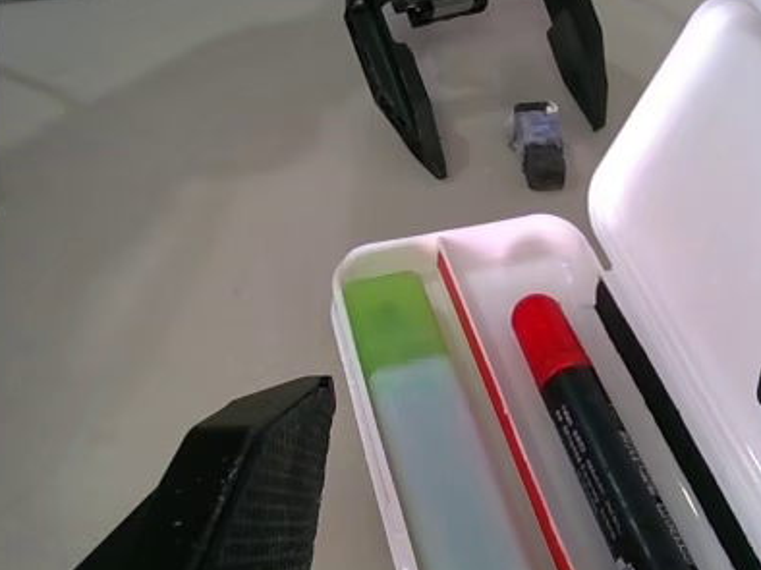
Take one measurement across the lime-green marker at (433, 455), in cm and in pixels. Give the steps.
Physical size ≈ 2.5 cm
Endpoints: (392, 471), (481, 438)
Size in pixels = sqrt((481 - 392)^2 + (471 - 438)^2) = 95 px
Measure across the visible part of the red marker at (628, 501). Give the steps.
Physical size ≈ 1.7 cm
Endpoints: (596, 517), (653, 489)
Size in pixels = sqrt((653 - 596)^2 + (517 - 489)^2) = 64 px
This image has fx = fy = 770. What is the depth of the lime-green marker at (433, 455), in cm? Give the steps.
Depth = focal length * physical size / size in pixels = 770 * 2.5 / 95 = 20.3 cm
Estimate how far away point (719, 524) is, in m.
0.205
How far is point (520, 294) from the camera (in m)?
0.256
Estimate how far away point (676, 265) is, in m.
0.230
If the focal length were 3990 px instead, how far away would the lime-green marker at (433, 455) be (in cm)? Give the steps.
Depth = focal length * physical size / size in pixels = 3990 * 2.5 / 95 = 105.0 cm
